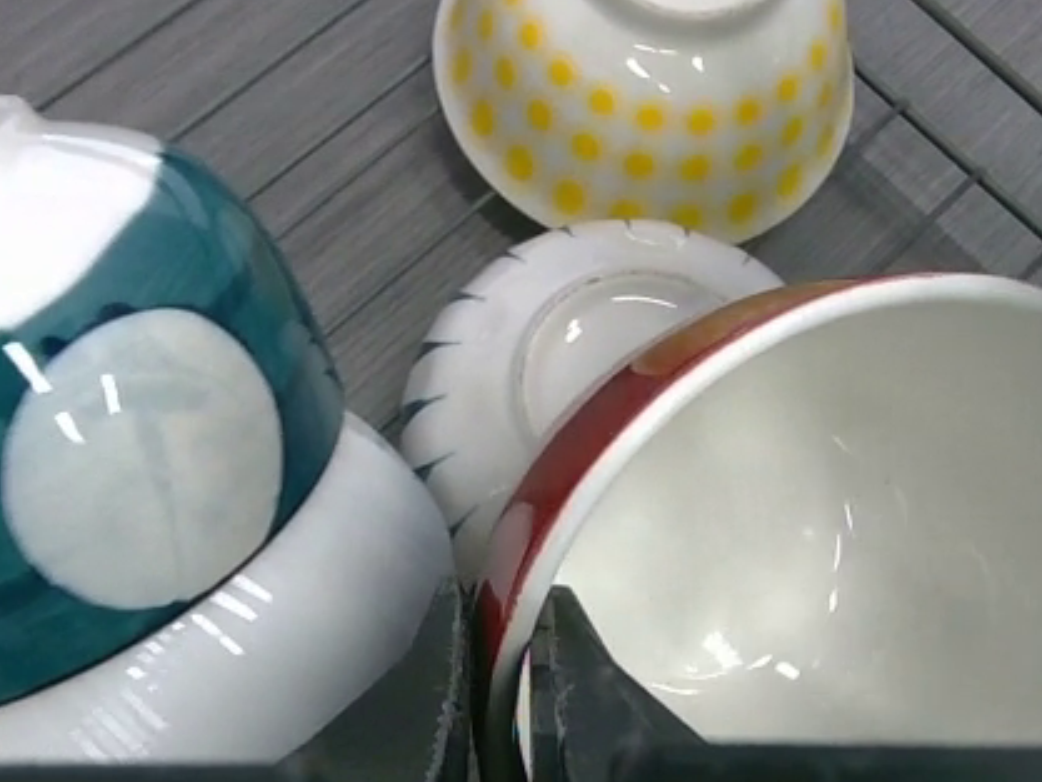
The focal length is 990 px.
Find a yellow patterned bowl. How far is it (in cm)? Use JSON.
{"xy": [640, 38], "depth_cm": 23.6}
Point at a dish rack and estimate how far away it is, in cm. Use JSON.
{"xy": [963, 213], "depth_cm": 30.7}
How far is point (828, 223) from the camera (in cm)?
30.3
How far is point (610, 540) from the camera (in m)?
0.18
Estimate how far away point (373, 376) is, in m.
0.28
